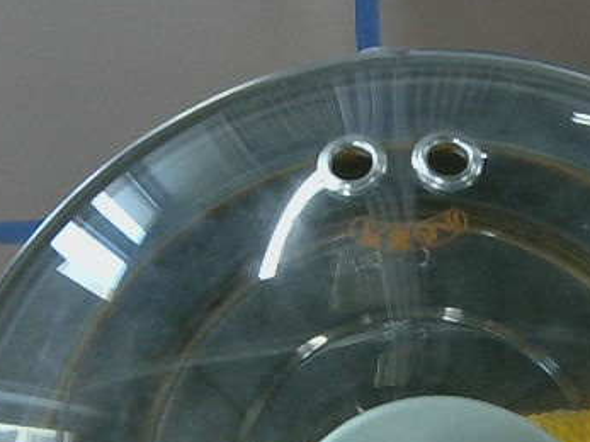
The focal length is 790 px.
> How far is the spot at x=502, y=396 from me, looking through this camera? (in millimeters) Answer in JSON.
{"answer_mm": 214}
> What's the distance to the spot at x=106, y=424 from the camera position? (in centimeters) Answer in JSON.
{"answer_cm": 20.8}
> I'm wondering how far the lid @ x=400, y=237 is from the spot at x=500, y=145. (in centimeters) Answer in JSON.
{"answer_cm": 3.7}
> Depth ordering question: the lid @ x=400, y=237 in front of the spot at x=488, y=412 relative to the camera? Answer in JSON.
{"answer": false}
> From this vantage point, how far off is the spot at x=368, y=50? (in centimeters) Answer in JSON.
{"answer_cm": 34.0}
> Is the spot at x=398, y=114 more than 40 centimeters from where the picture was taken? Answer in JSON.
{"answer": false}
